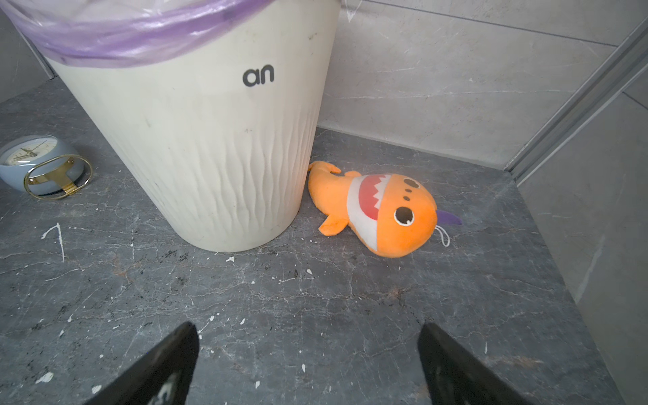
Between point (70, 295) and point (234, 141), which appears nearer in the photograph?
point (234, 141)

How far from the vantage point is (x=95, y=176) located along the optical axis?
0.383 m

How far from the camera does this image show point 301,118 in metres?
0.212

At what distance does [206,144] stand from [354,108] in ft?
1.397

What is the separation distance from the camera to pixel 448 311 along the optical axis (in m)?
0.304

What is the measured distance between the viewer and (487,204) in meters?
0.440

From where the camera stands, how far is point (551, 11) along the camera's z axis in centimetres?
35.4

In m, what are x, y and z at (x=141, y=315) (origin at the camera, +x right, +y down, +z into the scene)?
(-0.196, 0.124, 0.266)

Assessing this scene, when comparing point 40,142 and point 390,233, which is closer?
point 390,233

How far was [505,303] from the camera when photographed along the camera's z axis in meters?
0.320

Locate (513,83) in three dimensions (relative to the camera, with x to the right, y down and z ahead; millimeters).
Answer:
(386, -210, 427)

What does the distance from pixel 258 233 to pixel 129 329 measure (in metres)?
0.171

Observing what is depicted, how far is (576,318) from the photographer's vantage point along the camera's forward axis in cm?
31.7

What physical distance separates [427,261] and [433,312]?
7.1cm

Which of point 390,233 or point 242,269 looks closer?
point 390,233

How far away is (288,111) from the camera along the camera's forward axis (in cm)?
18.9

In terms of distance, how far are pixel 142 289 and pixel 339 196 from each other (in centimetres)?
27.8
